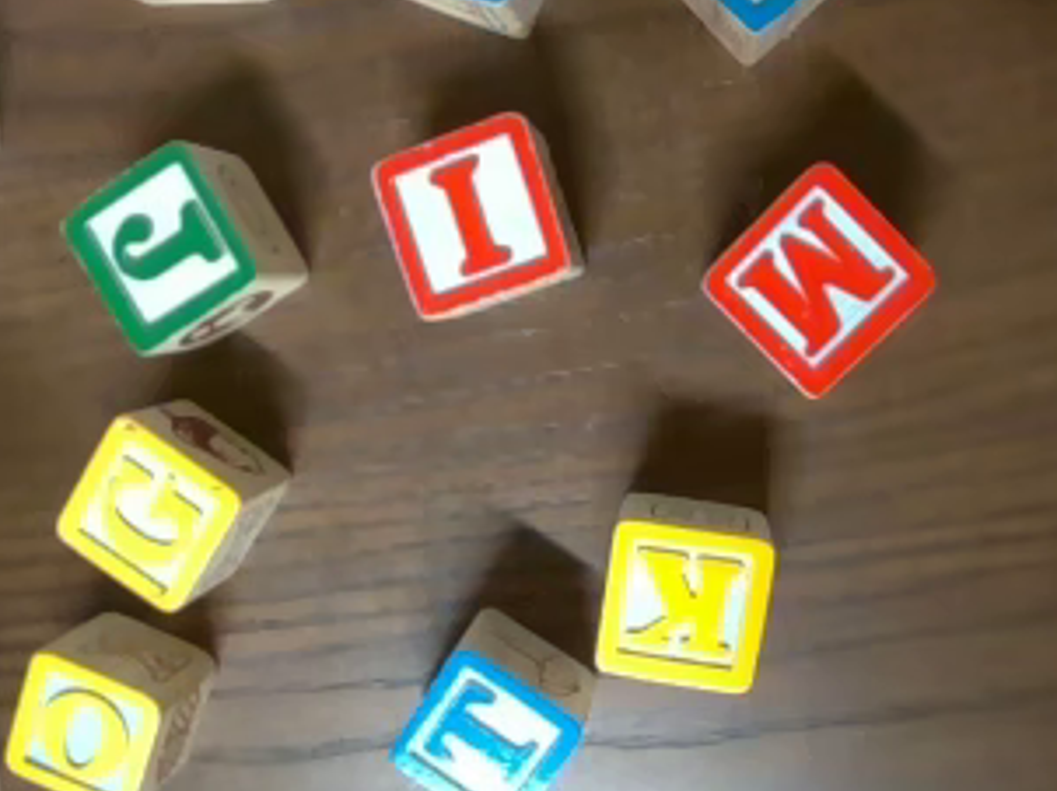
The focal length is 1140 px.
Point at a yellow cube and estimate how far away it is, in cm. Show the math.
Position in the image: (694, 554)
Endpoints: (675, 685), (701, 502)
Size in the image = √((701 − 675)² + (685 − 502)²) = 185 px
True size ≈ 3.6 cm
Depth = focal length × true size / size in the image = 1140 × 3.6 / 185 = 22.2 cm
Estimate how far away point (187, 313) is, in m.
0.21
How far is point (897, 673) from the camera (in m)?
0.24
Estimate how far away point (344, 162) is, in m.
0.23
